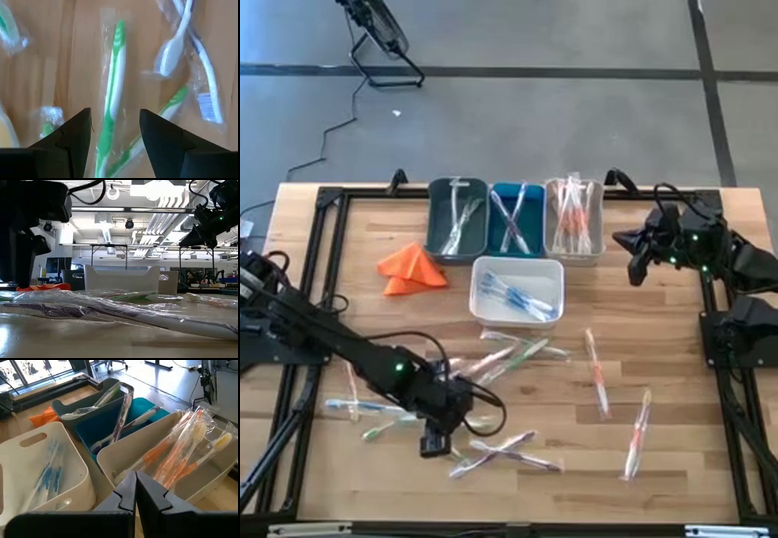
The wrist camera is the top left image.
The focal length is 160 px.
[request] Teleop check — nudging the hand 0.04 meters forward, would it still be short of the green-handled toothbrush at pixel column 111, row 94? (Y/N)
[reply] N
